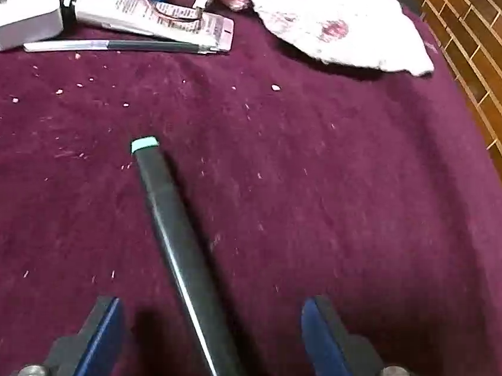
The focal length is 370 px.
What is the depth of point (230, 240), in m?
0.154
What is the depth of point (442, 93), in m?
0.218
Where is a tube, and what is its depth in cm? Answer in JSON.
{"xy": [147, 16], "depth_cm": 20.2}
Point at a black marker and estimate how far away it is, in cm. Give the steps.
Location: (197, 291)
Opposite edges: (187, 317), (222, 304)
Apparent size = sqrt((222 - 187)^2 + (317 - 304)^2) = 37 px
Physical size ≈ 1.3 cm
Depth = focal length * physical size / apparent size = 370 * 1.3 / 37 = 13.0 cm
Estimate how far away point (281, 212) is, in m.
0.163
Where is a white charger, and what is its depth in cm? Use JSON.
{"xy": [22, 16], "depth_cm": 17.7}
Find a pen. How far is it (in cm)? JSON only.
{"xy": [117, 45], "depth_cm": 19.8}
